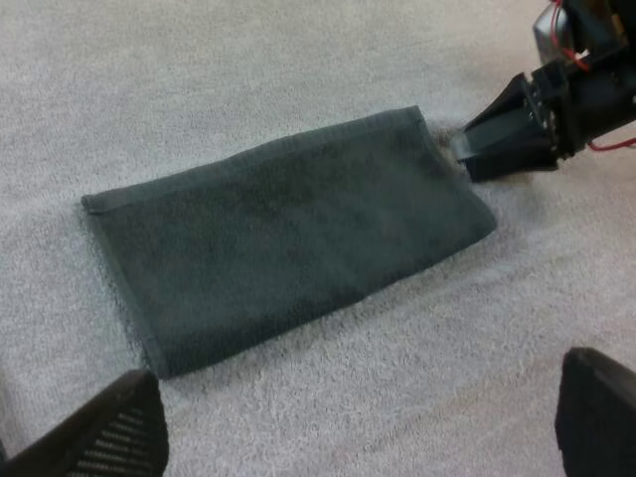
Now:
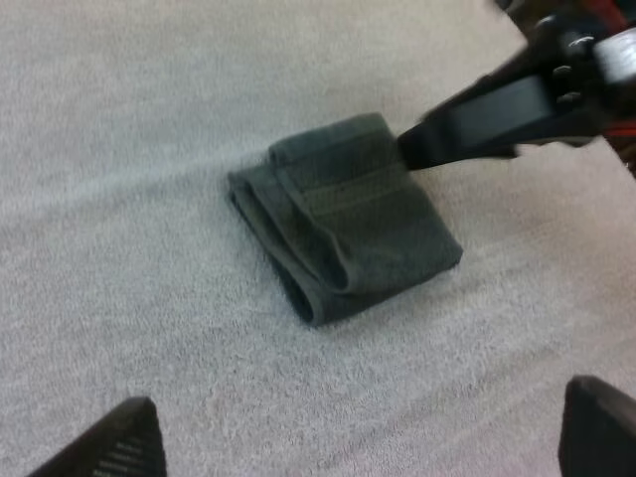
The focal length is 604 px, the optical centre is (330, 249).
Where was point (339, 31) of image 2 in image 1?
[385, 17]
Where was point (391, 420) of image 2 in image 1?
[436, 407]
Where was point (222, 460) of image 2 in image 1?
[270, 441]
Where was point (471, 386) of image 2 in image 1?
[518, 374]
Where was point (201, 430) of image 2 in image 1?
[250, 412]
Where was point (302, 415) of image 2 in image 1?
[348, 400]
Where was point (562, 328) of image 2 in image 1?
[614, 317]
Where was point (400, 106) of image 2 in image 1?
[448, 92]
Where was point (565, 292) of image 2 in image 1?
[618, 281]
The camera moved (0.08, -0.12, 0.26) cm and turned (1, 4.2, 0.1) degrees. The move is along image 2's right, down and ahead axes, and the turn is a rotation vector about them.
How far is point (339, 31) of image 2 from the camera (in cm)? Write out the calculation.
Same point in image 1: (385, 17)
Lens distortion: small
With the camera's turn undone = (385, 17) rotated by (-1, -4.2, -0.1) degrees = (340, 30)
Parallax in x = 340 - 339 = 1 px, too small to triangulate
Estimated depth ~ 44.2 cm
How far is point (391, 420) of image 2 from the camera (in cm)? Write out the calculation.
Same point in image 1: (436, 407)
Lens distortion: small
With the camera's turn undone = (436, 407) rotated by (-1, -4.2, -0.1) degrees = (392, 417)
Parallax in y = 417 - 420 = -3 px, too small to triangulate
Estimated depth ~ 34.7 cm
